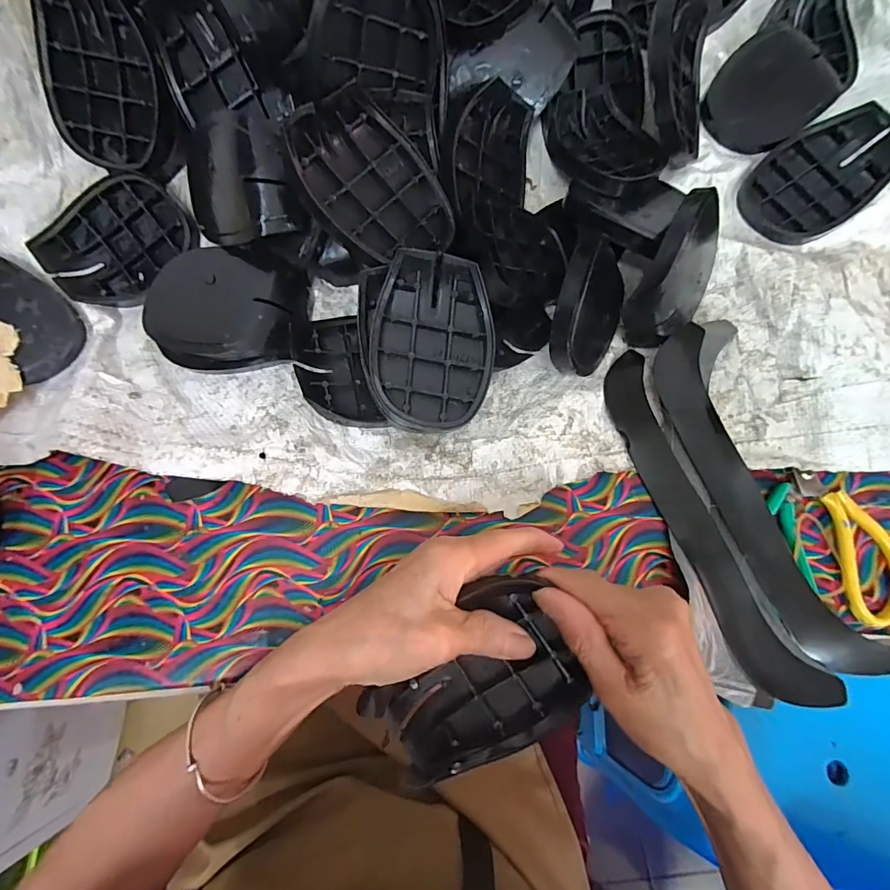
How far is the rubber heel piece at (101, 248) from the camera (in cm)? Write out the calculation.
Edge pixels: (64, 293), (173, 194)
Physical span ≈ 12.2 cm
Apparent span = √((173 − 64)² + (293 − 194)²) = 147 px
Focal length ≈ 430 px
Distance = focal length × physical span / apparent span = 430 × 12.2 / 147 = 35.7 cm
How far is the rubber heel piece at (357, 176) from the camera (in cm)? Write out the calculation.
Edge pixels: (331, 95), (445, 250)
Physical span ≈ 14.0 cm
Apparent span = √((445 − 331)² + (250 − 95)²) = 192 px
Distance = focal length × physical span / apparent span = 430 × 14.0 / 192 = 31.4 cm
